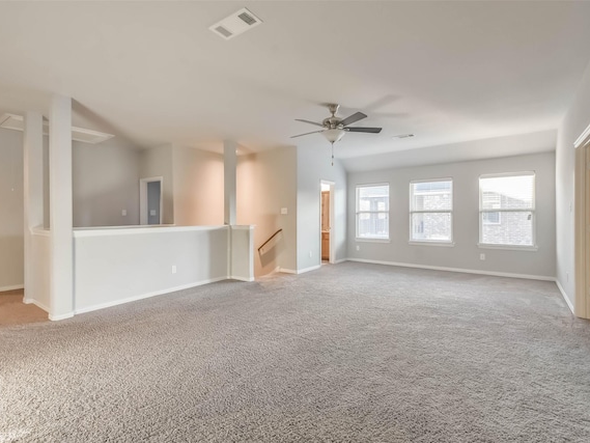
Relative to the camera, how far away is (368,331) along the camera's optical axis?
3.38 m

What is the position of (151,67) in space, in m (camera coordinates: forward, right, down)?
(3.08, -1.41, -1.51)

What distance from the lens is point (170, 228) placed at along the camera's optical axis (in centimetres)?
505

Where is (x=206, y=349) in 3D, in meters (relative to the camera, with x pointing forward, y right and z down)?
(2.88, -0.81, 1.17)

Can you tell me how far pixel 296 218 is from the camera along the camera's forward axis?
665 centimetres

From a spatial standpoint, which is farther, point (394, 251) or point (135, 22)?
point (394, 251)

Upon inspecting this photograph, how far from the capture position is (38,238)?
4162 millimetres

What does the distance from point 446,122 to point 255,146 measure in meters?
3.57

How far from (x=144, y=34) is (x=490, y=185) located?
264 inches

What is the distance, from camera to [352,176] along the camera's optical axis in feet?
27.8

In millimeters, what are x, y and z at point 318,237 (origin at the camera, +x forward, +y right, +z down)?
(7387, 545, 360)

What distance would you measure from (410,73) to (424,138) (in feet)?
9.87

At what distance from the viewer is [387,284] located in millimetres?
5611

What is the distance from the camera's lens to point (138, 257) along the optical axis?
459 centimetres

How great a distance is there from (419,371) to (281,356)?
3.65 feet

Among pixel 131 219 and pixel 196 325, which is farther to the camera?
pixel 131 219

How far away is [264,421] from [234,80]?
3.12 meters

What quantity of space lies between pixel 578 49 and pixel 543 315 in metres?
2.90

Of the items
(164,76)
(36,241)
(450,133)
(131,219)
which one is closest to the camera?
(164,76)

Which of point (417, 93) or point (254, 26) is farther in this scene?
point (417, 93)

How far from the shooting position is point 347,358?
107 inches

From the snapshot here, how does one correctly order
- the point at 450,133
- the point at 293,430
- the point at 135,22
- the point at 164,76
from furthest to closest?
the point at 450,133 > the point at 164,76 > the point at 135,22 > the point at 293,430

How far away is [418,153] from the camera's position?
6.94m
